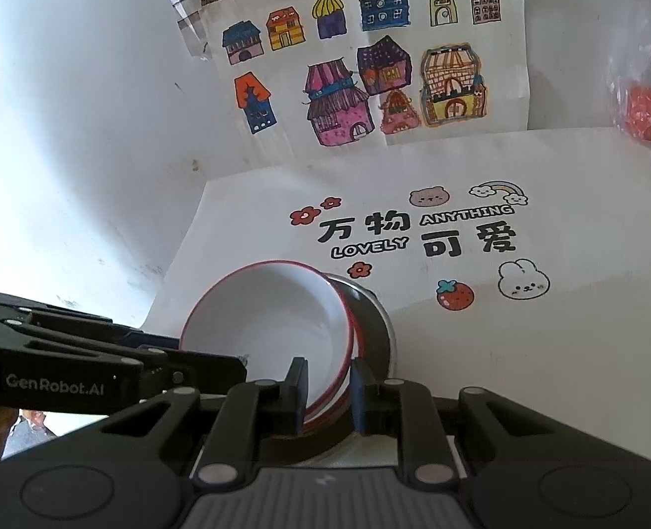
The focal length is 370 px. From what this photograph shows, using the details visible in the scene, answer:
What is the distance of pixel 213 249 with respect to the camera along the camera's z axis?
37.7 cm

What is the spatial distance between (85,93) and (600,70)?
0.71 metres

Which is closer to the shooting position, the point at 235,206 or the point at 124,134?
the point at 235,206

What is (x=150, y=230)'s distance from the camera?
0.59 meters

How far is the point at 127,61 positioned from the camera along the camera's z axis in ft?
1.26

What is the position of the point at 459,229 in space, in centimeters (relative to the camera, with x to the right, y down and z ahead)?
(11.4, -3.0, 30.0)

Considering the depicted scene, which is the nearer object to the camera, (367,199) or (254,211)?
(367,199)

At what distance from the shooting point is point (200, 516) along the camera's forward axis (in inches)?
1.69

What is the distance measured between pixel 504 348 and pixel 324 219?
0.21 meters

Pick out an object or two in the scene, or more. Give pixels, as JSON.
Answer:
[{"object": "dark grey plate", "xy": [380, 330]}]

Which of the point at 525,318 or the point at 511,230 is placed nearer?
the point at 525,318

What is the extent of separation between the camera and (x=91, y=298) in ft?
2.44

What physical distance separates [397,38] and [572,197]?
255mm

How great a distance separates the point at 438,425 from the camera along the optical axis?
0.07m

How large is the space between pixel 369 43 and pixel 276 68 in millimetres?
113

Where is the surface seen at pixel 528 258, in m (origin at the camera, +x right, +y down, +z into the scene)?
(0.157, -0.006, 0.256)

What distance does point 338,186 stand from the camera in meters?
0.40

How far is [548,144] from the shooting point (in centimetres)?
36.6
